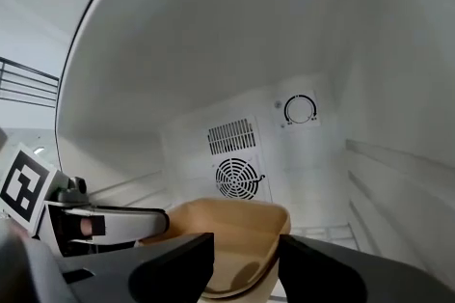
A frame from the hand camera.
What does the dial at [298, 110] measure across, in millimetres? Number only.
45
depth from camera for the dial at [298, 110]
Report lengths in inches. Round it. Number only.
8
